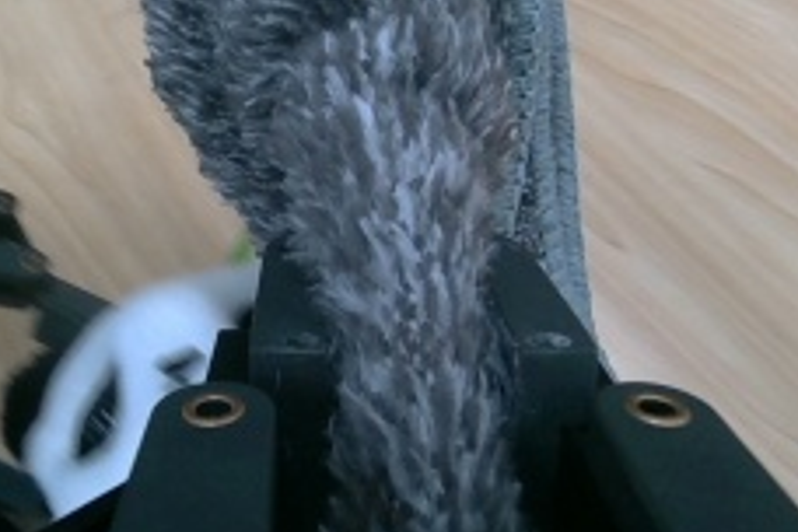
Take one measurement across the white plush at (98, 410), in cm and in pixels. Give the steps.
True size: about 6.7 cm
Opposite edges: (40, 488), (205, 270)
Size in the image = sqrt((205 - 40)^2 + (488 - 270)^2) = 273 px
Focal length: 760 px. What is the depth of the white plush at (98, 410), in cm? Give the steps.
Depth = focal length * true size / size in the image = 760 * 6.7 / 273 = 18.7 cm
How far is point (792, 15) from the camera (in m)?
0.30
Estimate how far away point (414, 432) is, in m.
0.07
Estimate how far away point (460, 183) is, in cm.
8.5
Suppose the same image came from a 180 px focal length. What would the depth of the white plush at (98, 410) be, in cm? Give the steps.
Depth = focal length * true size / size in the image = 180 * 6.7 / 273 = 4.4 cm
